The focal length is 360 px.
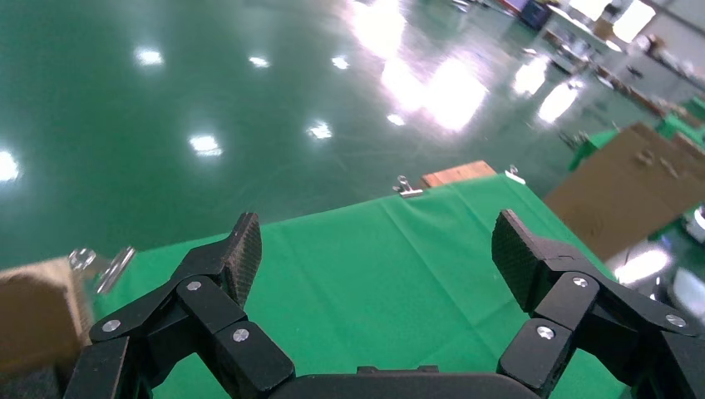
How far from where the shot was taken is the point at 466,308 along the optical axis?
2.479 ft

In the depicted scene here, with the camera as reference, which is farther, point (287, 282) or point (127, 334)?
point (287, 282)

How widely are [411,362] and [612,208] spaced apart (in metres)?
1.715

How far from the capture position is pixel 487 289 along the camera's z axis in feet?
2.688

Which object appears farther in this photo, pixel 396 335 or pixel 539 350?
pixel 396 335

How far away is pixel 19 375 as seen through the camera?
0.358 metres

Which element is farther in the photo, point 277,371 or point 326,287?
point 326,287

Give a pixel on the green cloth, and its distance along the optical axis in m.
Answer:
[374,267], 0.724 m

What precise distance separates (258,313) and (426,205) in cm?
51.6

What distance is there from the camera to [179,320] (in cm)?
9.9

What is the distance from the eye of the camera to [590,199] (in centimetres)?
187.6

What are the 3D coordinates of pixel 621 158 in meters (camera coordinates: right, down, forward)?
(1.296, -0.221, 1.734)

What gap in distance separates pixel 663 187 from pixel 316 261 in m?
1.771

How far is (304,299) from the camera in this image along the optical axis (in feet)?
2.026

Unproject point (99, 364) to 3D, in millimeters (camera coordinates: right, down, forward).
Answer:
(-58, 36, 81)

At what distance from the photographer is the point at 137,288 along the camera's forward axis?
524mm

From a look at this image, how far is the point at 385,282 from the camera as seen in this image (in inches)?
27.99

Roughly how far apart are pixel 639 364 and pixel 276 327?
53.6cm
